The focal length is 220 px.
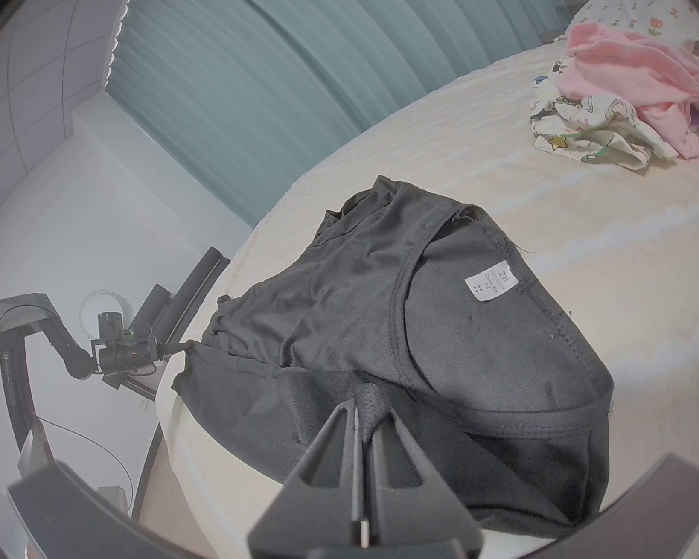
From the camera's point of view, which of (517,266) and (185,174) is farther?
(185,174)

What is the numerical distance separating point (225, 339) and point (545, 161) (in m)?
0.497

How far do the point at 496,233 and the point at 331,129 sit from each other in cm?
155.7

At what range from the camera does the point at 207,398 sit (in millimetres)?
259

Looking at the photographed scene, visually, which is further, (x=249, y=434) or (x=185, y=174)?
(x=185, y=174)

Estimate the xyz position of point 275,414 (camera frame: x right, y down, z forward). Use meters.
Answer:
(-0.067, 0.118, 0.170)

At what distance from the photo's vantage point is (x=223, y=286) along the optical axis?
733 mm

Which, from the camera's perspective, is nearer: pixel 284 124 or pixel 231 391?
pixel 231 391

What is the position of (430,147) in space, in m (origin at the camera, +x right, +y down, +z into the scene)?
(0.139, -0.230, 0.339)

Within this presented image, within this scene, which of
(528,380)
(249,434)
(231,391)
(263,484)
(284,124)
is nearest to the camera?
(528,380)

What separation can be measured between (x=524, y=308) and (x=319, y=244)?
10.73 inches

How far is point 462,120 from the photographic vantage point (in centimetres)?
33.7

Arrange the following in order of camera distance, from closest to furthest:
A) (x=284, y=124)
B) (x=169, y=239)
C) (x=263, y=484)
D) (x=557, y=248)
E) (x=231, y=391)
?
(x=557, y=248)
(x=263, y=484)
(x=231, y=391)
(x=284, y=124)
(x=169, y=239)

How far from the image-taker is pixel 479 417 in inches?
3.32

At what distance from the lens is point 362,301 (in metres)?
0.197

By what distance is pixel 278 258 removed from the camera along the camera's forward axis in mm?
484

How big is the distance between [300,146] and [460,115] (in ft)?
4.694

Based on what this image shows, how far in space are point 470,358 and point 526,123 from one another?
315 mm

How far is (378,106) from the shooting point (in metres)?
1.131

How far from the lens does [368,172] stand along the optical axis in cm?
46.4

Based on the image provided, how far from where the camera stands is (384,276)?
197mm

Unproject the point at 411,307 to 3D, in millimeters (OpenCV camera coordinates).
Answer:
(46, 21, 161)

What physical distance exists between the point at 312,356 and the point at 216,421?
0.542ft
